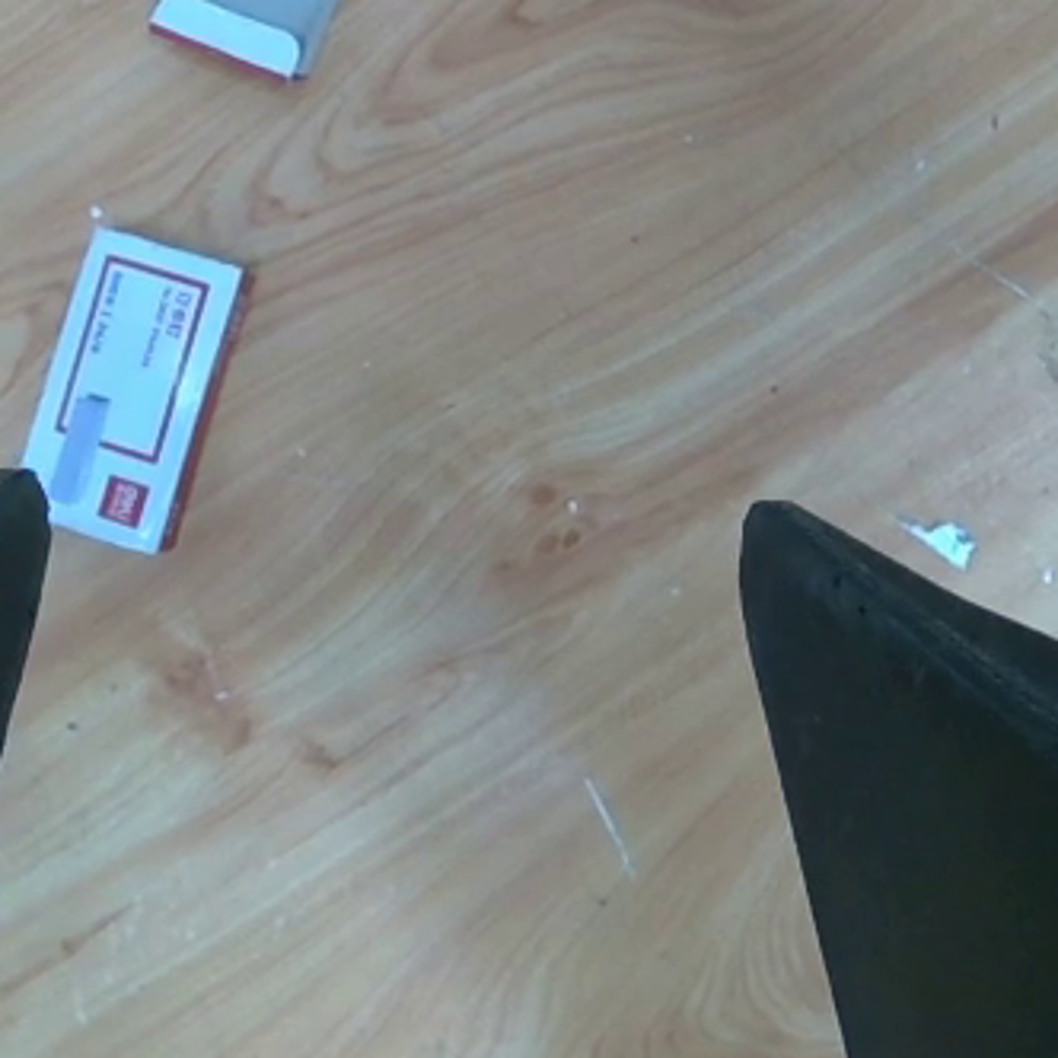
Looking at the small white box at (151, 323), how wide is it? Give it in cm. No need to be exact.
4 centimeters
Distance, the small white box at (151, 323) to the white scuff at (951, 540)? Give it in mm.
180 millimeters
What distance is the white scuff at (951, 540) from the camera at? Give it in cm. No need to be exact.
26 centimeters
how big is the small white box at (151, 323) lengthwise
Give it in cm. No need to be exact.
7 centimeters
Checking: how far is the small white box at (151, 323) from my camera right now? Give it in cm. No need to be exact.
28 centimeters
